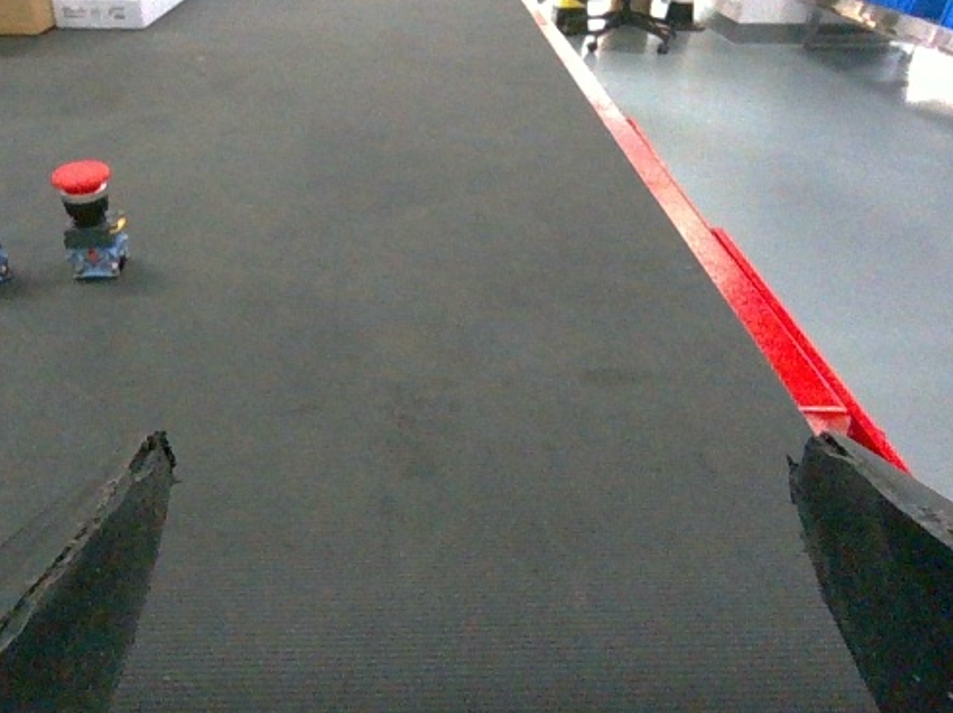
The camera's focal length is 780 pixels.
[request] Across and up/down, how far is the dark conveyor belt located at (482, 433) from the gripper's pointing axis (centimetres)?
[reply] Right by 3 cm; down by 21 cm
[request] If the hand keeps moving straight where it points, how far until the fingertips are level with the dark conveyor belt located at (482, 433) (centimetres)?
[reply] 25 cm
